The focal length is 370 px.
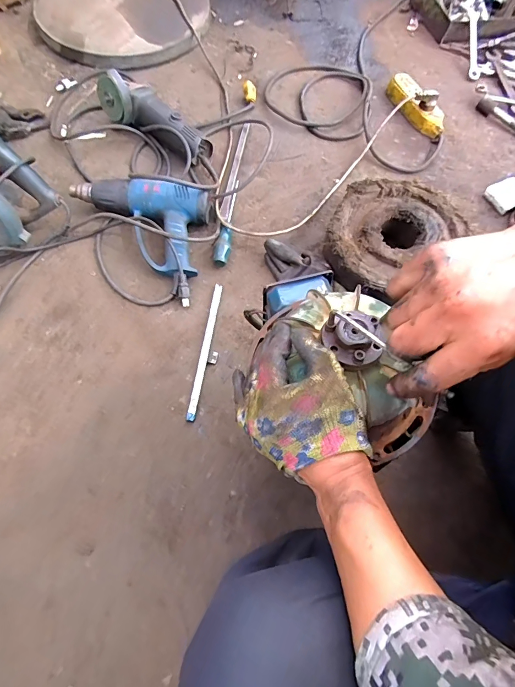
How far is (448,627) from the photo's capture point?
217mm

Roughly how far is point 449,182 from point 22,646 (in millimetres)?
1091

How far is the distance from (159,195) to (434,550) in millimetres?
767

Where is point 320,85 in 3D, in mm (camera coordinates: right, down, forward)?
(153, -628, 903)

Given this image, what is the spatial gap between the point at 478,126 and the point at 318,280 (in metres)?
0.712

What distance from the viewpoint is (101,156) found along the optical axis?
810 millimetres

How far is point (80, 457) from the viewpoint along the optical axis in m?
0.573

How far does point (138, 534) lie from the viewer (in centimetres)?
54.3

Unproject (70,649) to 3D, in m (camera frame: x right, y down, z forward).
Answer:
(-0.245, 0.399, 0.485)

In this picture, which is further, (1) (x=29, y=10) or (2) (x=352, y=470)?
(1) (x=29, y=10)

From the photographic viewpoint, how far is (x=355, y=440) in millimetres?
297

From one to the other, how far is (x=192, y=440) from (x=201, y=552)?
16.0 centimetres

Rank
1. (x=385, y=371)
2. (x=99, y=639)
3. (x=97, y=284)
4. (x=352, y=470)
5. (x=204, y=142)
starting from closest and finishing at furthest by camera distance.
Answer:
(x=352, y=470) → (x=385, y=371) → (x=99, y=639) → (x=97, y=284) → (x=204, y=142)

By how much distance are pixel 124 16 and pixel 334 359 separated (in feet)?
3.486

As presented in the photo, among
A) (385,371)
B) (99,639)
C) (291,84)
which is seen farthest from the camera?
(291,84)

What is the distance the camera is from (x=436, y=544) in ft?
1.913

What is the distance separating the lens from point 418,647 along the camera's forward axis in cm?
20.7

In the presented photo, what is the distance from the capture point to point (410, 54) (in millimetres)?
950

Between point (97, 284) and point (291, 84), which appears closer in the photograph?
point (97, 284)

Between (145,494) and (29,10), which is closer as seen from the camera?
(145,494)

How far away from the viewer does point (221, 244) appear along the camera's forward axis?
2.279 ft

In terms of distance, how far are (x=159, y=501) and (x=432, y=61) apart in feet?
3.880

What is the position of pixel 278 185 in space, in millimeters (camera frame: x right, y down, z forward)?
(44, -336, 789)
